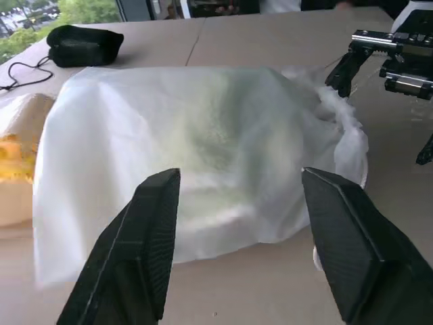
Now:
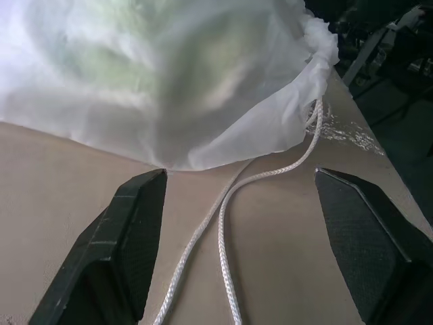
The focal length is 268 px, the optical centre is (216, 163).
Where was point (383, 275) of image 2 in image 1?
on the gripper
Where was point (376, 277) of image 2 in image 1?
on the gripper
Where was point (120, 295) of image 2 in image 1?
on the gripper
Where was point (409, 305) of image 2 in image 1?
on the gripper
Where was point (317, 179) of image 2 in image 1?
on the gripper
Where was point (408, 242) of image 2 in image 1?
on the gripper
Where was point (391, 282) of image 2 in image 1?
on the gripper
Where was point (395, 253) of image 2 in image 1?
on the gripper
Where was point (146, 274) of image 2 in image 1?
on the gripper
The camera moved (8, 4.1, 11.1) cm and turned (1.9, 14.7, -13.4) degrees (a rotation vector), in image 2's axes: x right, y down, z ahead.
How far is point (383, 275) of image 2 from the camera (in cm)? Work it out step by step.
Same point in image 1: it moves with the camera, so can't triangulate
Depth by eye ≈ 6.4 cm
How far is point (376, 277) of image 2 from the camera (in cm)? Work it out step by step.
Same point in image 1: it moves with the camera, so can't triangulate
Depth by eye ≈ 6.6 cm
